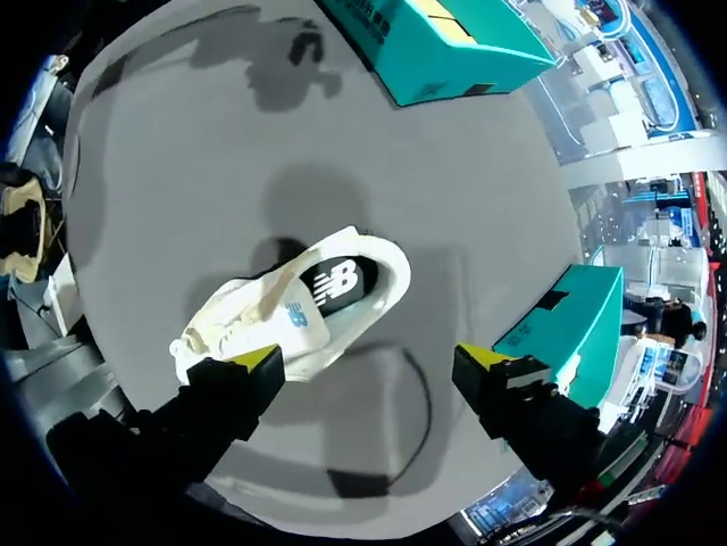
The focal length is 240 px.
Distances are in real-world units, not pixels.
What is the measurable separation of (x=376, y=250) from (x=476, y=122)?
313mm

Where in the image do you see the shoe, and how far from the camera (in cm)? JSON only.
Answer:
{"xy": [285, 320], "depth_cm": 18.4}

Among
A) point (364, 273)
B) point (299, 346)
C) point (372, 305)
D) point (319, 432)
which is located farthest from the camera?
point (319, 432)

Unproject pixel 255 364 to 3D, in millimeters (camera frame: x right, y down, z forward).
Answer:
(-44, 40, 80)

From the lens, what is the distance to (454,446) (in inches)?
13.74

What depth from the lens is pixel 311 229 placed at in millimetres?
272

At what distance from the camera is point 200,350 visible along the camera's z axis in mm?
175

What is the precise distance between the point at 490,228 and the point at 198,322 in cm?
40.3

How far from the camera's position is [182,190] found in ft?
0.741

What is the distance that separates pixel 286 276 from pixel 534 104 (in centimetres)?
61.2

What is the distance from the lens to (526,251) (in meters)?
0.358

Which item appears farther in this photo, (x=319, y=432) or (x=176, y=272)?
(x=319, y=432)

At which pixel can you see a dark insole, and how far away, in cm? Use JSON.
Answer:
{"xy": [332, 279], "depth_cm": 24.1}

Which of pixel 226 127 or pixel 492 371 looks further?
pixel 226 127

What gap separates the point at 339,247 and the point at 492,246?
256mm

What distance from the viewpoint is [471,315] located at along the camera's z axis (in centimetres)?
33.3

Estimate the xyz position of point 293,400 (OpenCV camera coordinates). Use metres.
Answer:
(-0.100, 0.185, 0.273)

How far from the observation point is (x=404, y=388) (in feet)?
1.022

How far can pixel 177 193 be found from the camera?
0.224 metres
